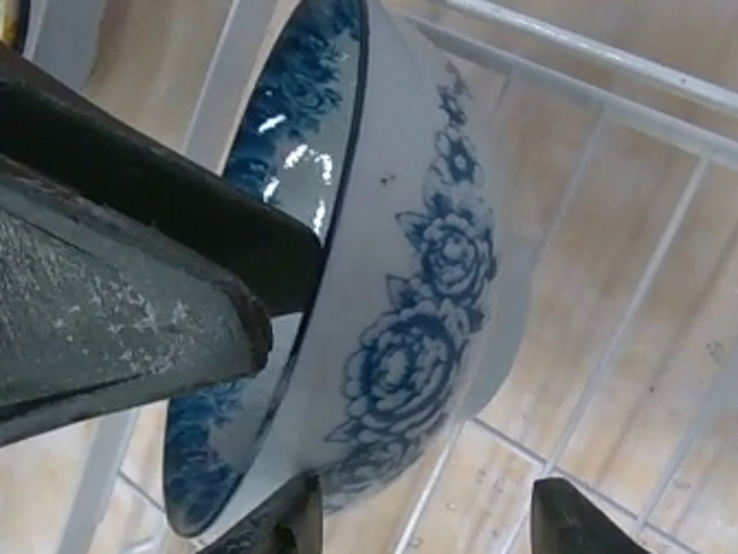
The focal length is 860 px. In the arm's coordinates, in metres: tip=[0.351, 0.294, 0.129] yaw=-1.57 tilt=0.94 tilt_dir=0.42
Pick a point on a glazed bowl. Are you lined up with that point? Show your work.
Glazed bowl: pixel (363, 128)
Spot straight below the gripper: (622, 434)
Error right in the image: about 0.001 m
Error up in the image: about 0.057 m
Image right, in the arm's axes = (cos(yaw), sin(yaw)) = (cos(-1.57), sin(-1.57)) = (0.001, -1.000)
Image up, in the arm's axes = (-sin(yaw), cos(yaw)) = (1.000, 0.001)
Move = error right * image right + error up * image up = 0.001 * (0.001, -1.000) + 0.057 * (1.000, 0.001) = (0.057, -0.001) m
New position = tip + move = (0.351, 0.294) + (0.057, -0.001) = (0.408, 0.293) m
Length of the move = sqrt(0.057^2 + (-0.001)^2) = 0.057 m
Lined up (within 0.02 m)? 0.057 >= 0.02, so no
